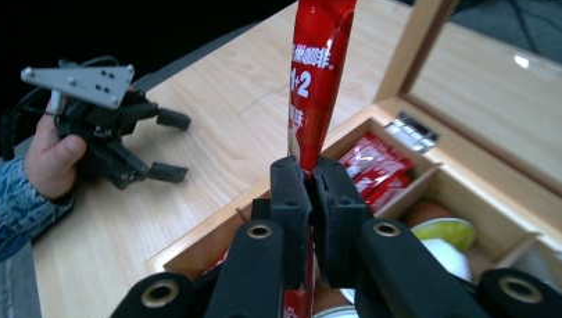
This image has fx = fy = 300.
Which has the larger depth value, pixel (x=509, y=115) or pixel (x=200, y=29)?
Of pixel (x=509, y=115) and pixel (x=200, y=29), the more distant from the viewpoint is pixel (x=200, y=29).
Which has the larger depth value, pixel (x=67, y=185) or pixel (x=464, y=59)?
Of pixel (x=67, y=185) and pixel (x=464, y=59), the more distant from the viewpoint is pixel (x=464, y=59).
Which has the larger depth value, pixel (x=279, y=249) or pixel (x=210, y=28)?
Of pixel (x=279, y=249) and pixel (x=210, y=28), the more distant from the viewpoint is pixel (x=210, y=28).
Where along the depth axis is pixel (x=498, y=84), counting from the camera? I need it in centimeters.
The photo places pixel (x=498, y=84) at a depth of 34.4 cm.
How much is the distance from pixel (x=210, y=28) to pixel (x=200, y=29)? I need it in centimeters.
The Euclidean distance from pixel (x=210, y=28) to pixel (x=200, y=29) measures 3.9 cm.
